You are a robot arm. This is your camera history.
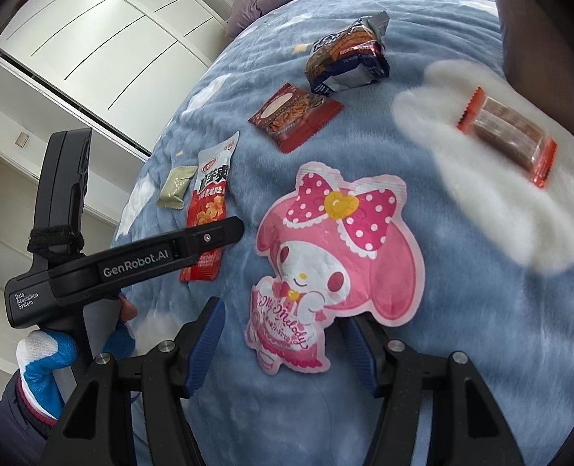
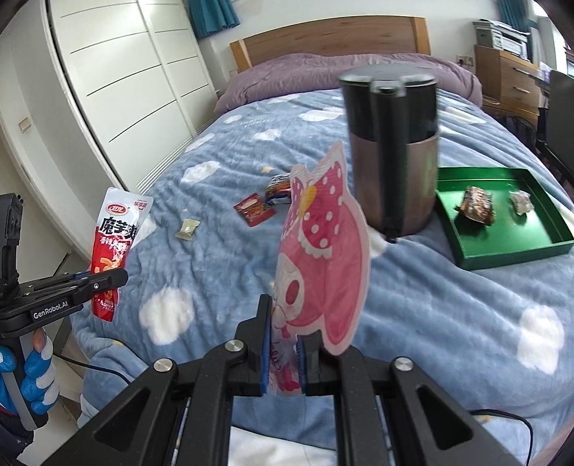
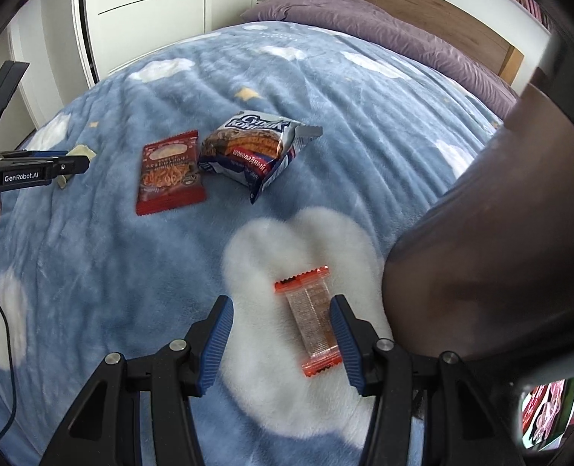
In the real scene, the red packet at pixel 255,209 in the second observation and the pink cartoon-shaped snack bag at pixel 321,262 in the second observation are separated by 37.8 centimetres, point to point.
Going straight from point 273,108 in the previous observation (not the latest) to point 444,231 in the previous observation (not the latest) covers 94.2 centimetres.
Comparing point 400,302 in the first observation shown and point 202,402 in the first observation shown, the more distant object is point 202,402 in the first observation shown.
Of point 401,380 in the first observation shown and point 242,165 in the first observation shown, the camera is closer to point 401,380 in the first observation shown.
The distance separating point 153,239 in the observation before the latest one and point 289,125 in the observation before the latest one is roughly 56.8 centimetres.
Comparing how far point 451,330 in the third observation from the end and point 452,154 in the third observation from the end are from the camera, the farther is point 452,154 in the third observation from the end.
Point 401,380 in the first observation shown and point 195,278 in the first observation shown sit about 16.2 centimetres from each other.
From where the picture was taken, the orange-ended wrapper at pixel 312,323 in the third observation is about 12.4 centimetres away.
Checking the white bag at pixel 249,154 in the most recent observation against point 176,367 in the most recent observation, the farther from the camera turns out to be the white bag at pixel 249,154 in the most recent observation.
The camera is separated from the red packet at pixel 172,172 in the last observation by 16.7 centimetres.
